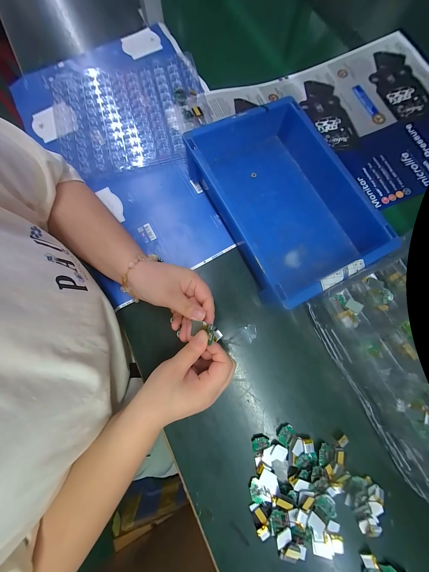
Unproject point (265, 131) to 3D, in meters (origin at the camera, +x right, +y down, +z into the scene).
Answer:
(0.093, -0.282, 0.329)

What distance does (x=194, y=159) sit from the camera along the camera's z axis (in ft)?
0.873

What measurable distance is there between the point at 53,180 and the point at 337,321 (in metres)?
0.425

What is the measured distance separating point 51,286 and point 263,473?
0.352 m

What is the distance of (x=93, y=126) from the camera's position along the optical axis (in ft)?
1.153

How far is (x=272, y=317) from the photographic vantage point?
29.2 cm

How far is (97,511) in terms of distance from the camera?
0.197 m

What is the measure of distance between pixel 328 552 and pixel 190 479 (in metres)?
0.191

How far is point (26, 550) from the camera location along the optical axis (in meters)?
0.166

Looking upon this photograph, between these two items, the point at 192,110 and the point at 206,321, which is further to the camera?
the point at 192,110

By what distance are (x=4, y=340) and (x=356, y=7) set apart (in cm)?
115.0

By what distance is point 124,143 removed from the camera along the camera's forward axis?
348 mm

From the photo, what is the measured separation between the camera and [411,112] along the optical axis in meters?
0.399

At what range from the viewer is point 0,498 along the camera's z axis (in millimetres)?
125

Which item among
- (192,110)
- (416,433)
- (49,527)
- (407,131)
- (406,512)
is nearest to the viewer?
(49,527)

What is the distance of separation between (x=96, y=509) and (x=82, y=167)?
494 mm

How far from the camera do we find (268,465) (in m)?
0.253

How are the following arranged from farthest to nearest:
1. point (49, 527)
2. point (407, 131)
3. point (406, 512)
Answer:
point (407, 131) > point (406, 512) > point (49, 527)

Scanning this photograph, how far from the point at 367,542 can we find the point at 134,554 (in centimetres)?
48.9

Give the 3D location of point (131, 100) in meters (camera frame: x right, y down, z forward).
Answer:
(-0.166, -0.371, 0.361)

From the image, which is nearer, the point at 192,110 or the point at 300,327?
the point at 300,327

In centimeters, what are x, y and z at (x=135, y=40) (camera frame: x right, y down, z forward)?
(-19.7, -61.2, 44.9)
